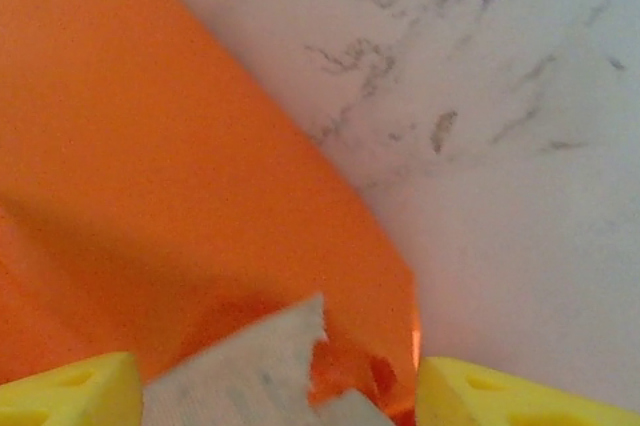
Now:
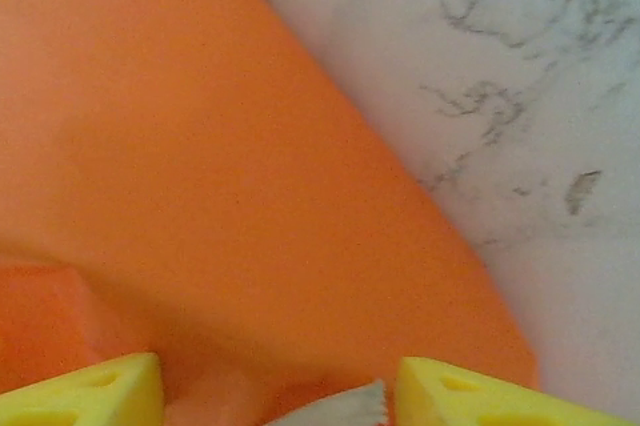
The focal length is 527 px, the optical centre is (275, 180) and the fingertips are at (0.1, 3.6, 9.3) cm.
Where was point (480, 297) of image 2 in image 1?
[368, 234]
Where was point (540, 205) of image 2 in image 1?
[411, 147]
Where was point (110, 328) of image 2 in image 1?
[32, 253]
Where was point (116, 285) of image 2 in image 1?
[36, 213]
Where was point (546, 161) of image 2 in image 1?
[414, 107]
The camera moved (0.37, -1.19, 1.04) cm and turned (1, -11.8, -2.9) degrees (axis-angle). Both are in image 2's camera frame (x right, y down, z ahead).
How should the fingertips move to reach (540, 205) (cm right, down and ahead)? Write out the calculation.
Same point in image 1: (411, 147)
Lens distortion: small
Without the rotation = (411, 147) rotated by (-1, 11.8, 2.9) degrees = (536, 164)
Parallax in y = 164 - 205 = -41 px
Pixels from centre = 164 - 180 = -16 px
Depth = (focal length · move down - pixels from centre · move ahead) / parallax = (527 · (-1.19) - (-16) · 1.04) / (-41) = (-627.13 - (-16.64)) / (-41) = -610.49 / (-41) = 14.9 cm
Right of the camera = (x - centre x) · depth / focal length = (540 - 275) · 14.9 / 527 = 7.5 cm
Down from the camera = (y - centre y) · depth / focal length = (205 - 180) · 14.9 / 527 = 0.7 cm
From the fingertips = (right, down, depth) - fingertips = (7.5, 0.7, 14.9) - (0.1, 3.6, 9.3) = (7.4, -2.9, 5.6) cm
Between the fingers? no
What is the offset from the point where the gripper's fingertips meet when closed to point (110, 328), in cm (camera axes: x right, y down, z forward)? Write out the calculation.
Same point in image 1: (32, 253)
Lens distortion: small
Without the rotation = (32, 253) rotated by (-1, 11.8, 2.9) degrees = (150, 248)
Parallax in y = 248 - 328 = -80 px
Pixels from centre = 248 - 180 = 68 px
Depth = (focal length · move down - pixels from centre · move ahead) / parallax = (527 · (-1.19) - 68 · 1.04) / (-80) = (-627.13 - 70.72) / (-80) = -697.85 / (-80) = 8.7 cm
Right of the camera = (x - centre x) · depth / focal length = (110 - 275) · 8.7 / 527 = -2.7 cm
Down from the camera = (y - centre y) · depth / focal length = (328 - 180) · 8.7 / 527 = 2.4 cm
From the fingertips = (right, down, depth) - fingertips = (-2.7, 2.4, 8.7) - (0.1, 3.6, 9.3) = (-2.8, -1.2, -0.6) cm
Between the fingers? maybe
